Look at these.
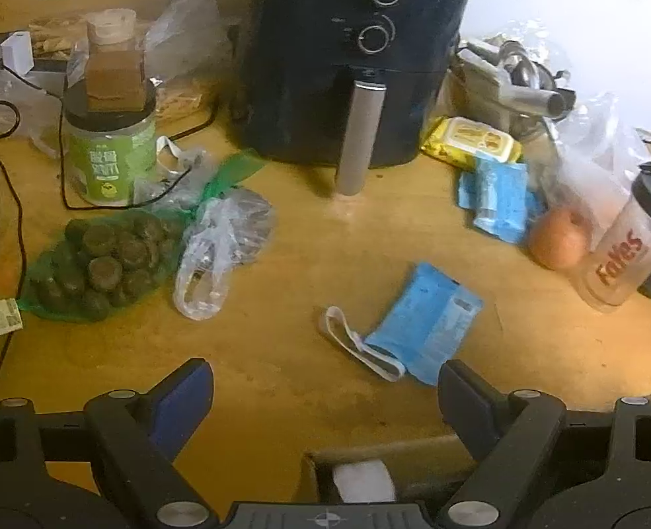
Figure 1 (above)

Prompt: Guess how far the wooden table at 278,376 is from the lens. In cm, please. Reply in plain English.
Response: Looking through the camera, the wooden table at 278,376 is about 41.0 centimeters away.

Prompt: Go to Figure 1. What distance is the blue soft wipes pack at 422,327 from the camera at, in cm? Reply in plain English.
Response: The distance from the camera to the blue soft wipes pack at 422,327 comes out to 45.8 centimeters.

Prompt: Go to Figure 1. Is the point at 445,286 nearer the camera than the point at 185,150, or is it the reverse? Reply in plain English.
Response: The point at 445,286 and the point at 185,150 differ in depth, and the closer of them is the point at 445,286.

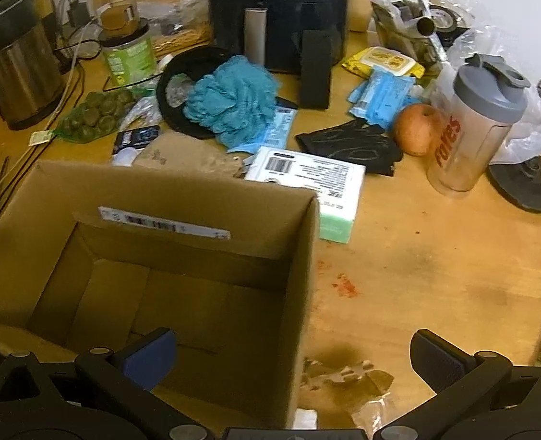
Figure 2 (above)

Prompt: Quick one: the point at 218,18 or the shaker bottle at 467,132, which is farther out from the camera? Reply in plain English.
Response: Comparing how far the shaker bottle at 467,132 and the point at 218,18 are from the camera, the farther is the point at 218,18.

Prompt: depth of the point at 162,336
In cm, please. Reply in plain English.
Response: In camera coordinates, the point at 162,336 has a depth of 11.5 centimeters.

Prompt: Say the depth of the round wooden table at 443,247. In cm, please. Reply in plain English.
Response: Looking through the camera, the round wooden table at 443,247 is about 41.0 centimeters away.

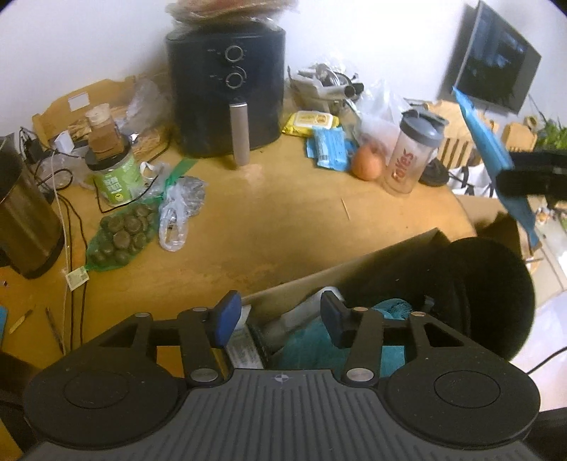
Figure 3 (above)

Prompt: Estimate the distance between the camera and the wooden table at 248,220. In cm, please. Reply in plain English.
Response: The wooden table at 248,220 is at a depth of 46.7 centimeters.

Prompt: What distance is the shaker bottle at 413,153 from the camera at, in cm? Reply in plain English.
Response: The shaker bottle at 413,153 sits 43.8 centimeters from the camera.

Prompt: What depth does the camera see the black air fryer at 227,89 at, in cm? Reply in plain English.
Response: In camera coordinates, the black air fryer at 227,89 has a depth of 43.2 centimeters.

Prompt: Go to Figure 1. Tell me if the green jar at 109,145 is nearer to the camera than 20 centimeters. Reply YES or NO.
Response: NO

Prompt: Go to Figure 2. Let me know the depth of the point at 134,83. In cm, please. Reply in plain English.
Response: The photo places the point at 134,83 at a depth of 61.0 centimeters.

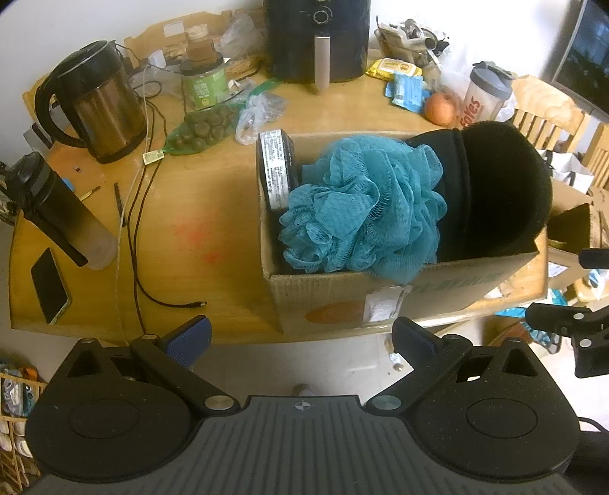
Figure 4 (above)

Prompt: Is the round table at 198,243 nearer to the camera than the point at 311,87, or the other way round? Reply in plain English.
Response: Between the point at 311,87 and the round table at 198,243, the one that comes first in depth is the round table at 198,243.

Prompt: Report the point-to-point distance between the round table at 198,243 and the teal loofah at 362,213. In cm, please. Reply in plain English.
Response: The estimated distance from the teal loofah at 362,213 to the round table at 198,243 is 30.7 centimeters.

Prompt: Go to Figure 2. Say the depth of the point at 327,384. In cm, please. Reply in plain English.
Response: The point at 327,384 has a depth from the camera of 30.3 centimeters.

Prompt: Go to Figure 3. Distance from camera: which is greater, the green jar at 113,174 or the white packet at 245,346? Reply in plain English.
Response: Between the white packet at 245,346 and the green jar at 113,174, the one that lies farther from the camera is the green jar.

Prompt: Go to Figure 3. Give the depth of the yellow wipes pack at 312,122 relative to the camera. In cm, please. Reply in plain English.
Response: The depth of the yellow wipes pack at 312,122 is 62.0 centimeters.

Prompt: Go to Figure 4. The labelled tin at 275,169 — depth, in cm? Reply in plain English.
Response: The estimated depth of the labelled tin at 275,169 from the camera is 23.3 centimeters.

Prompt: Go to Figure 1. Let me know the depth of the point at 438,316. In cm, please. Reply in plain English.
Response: Along the camera's viewing axis, the point at 438,316 is 46.8 centimeters out.

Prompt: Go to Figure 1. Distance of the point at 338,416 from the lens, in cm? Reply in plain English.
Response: The distance from the camera to the point at 338,416 comes out to 39.7 centimeters.

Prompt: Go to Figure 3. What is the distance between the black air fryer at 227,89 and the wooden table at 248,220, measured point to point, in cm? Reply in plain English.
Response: The distance of the black air fryer at 227,89 from the wooden table at 248,220 is about 25.3 centimeters.

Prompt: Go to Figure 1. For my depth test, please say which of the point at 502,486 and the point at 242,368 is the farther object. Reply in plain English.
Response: For the point at 502,486 versus the point at 242,368, the deeper object is the point at 242,368.

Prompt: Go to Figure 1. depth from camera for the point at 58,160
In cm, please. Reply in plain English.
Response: From the lens, the point at 58,160 is about 52.9 centimeters away.

